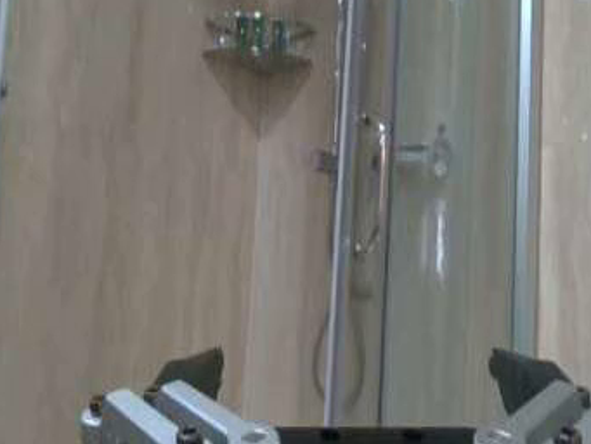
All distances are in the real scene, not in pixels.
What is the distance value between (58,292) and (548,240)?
3.408 ft

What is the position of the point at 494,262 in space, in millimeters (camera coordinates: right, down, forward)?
(367, 56, 1023)

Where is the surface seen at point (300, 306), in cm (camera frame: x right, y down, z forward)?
(1.3, 15.5, 141.9)

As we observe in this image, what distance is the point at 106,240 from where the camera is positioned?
1.371m

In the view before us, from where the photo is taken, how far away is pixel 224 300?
1539 mm

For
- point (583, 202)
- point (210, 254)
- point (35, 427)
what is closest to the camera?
point (583, 202)

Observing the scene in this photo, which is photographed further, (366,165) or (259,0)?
(259,0)

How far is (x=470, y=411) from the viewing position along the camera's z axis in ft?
3.472

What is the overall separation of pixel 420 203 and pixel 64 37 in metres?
0.852

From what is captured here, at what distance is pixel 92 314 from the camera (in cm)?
135.0

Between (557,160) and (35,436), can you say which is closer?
(557,160)

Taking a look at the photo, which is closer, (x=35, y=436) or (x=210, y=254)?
(x=35, y=436)

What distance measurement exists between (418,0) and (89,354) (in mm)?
958

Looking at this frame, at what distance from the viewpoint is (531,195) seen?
96.9cm

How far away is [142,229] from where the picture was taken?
142.2 centimetres

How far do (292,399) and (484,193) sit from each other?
627mm

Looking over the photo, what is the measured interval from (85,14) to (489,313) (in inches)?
40.54

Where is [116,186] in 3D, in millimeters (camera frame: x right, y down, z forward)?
(-431, -67, 1386)

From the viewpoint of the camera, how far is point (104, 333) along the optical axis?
1.365 meters

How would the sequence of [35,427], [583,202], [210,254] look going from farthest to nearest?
[210,254] → [35,427] → [583,202]

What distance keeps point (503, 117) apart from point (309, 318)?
60.6cm

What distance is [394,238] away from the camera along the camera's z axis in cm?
123.2

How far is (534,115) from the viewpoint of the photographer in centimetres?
97.9
